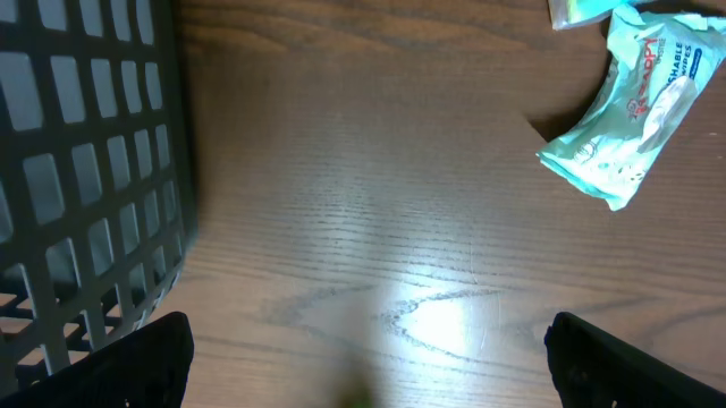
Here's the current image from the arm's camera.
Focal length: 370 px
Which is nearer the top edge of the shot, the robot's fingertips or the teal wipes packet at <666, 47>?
the teal wipes packet at <666, 47>
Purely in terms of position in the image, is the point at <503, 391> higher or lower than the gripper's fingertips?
lower
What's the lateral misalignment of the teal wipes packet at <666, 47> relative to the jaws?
16.3 cm right
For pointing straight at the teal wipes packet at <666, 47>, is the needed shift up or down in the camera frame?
up
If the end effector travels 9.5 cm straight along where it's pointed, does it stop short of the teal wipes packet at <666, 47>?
yep
